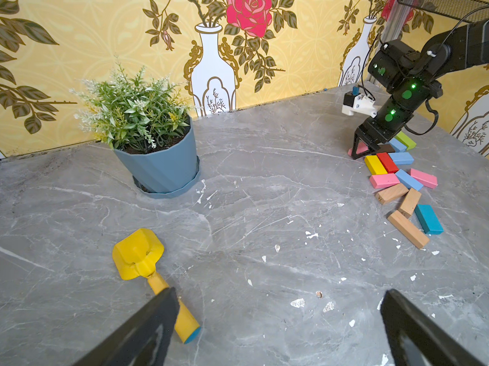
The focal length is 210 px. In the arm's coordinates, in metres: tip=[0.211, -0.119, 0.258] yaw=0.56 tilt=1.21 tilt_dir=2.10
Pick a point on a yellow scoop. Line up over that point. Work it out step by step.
Yellow scoop: at (138, 254)
Where the gripper would land: (259, 354)
Offset right in the image: about -0.195 m
Offset up in the image: about 0.111 m
Image right, in the arm's axes = (cos(yaw), sin(yaw)) = (cos(0.56), sin(0.56)) = (0.847, 0.531)
Image up, in the arm's axes = (-sin(yaw), cos(yaw)) = (-0.531, 0.847)
Move = offset right * image right + offset up * image up = -0.195 * (0.847, 0.531) + 0.111 * (-0.531, 0.847) = (-0.224, -0.010) m
New position = tip + move = (0.211, -0.119) + (-0.224, -0.010) = (-0.013, -0.129) m
Distance to move = sqrt((-0.224)^2 + (-0.010)^2) = 0.224 m
Lined up already (within 0.02 m)? 0.224 >= 0.02, so no
